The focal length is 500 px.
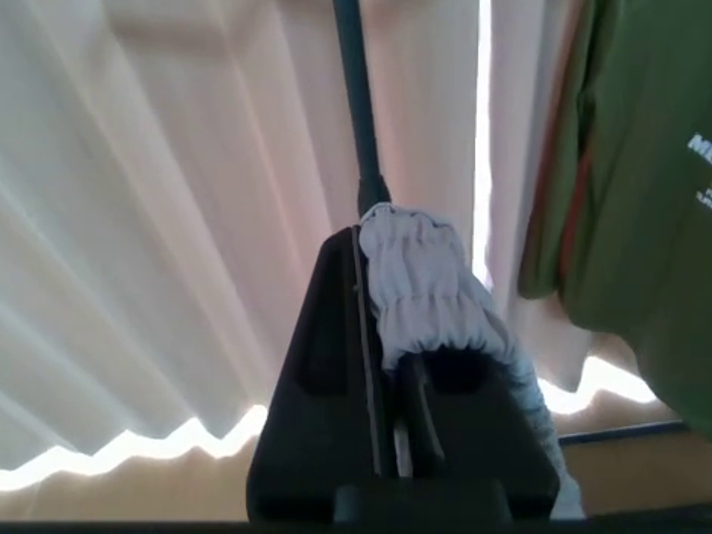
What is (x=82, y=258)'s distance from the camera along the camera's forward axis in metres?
0.765

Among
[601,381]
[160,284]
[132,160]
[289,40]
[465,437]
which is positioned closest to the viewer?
[465,437]

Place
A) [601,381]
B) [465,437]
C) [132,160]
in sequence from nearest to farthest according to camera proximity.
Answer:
[465,437]
[132,160]
[601,381]

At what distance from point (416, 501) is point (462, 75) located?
0.618 m

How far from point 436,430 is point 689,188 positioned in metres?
0.617

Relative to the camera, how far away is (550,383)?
1.200 metres

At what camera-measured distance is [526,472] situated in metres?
0.072

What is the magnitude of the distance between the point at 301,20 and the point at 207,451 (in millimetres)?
1158

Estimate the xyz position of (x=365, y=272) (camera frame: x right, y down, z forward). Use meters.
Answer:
(0.002, 0.001, 0.109)

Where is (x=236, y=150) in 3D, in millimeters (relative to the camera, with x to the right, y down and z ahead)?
(-166, -160, 674)

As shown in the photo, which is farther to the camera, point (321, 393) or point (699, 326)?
point (699, 326)

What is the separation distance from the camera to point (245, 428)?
4.387 feet

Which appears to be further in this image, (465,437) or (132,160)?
(132,160)

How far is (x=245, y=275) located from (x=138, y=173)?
0.787ft

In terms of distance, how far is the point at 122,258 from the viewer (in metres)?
0.807

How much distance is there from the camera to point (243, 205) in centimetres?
73.9

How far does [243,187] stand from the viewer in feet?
2.357

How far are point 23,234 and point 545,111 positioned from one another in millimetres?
787

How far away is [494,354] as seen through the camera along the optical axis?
9.3 cm

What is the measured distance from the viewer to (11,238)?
74.7 centimetres

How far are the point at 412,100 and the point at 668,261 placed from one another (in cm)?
38.7

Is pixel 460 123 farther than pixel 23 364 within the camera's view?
No

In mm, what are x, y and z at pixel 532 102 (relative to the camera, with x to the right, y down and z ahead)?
(214, -202, 615)
